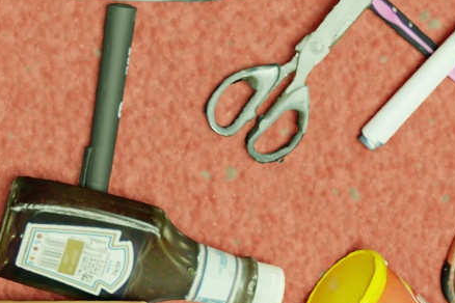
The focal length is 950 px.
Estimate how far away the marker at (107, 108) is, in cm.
64.0
